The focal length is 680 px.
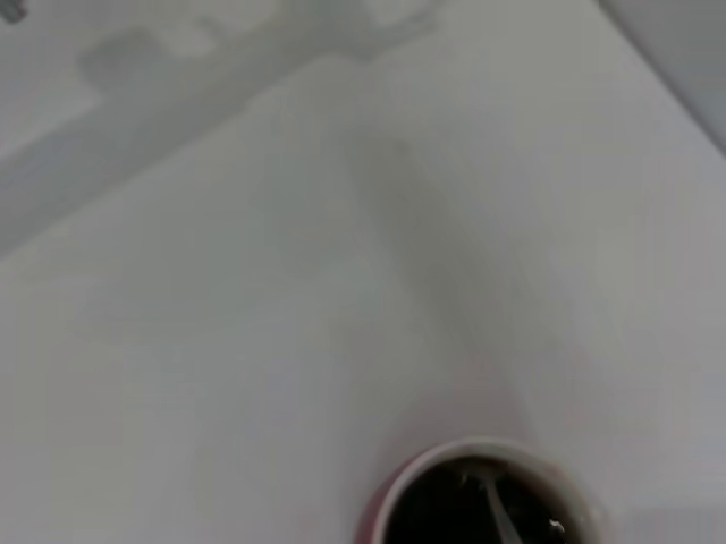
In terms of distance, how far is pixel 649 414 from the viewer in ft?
1.10

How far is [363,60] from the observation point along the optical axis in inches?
17.13

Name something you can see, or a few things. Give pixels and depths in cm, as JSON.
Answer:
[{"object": "dark liquid", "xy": [454, 517], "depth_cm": 26.6}, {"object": "pink spoon", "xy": [496, 507], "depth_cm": 26.0}]

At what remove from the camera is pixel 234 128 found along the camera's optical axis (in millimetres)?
407

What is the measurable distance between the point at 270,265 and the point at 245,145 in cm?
8.2

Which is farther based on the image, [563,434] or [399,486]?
[563,434]

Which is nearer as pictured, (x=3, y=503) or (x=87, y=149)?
(x=3, y=503)

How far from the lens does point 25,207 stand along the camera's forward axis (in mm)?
377

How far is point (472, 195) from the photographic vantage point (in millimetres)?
390

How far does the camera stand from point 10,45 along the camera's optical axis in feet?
1.42

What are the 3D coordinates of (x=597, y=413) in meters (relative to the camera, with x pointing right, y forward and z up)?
(0.109, 0.334, -0.067)

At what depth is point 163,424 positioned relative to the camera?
0.32 metres

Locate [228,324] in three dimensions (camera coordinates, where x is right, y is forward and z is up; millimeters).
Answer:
(-72, 348, -26)

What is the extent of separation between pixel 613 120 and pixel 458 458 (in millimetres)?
255

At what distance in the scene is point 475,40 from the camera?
17.55 inches

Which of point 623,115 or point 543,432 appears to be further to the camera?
point 623,115

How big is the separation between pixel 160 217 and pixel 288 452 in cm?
14.9

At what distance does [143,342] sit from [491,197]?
7.99 inches
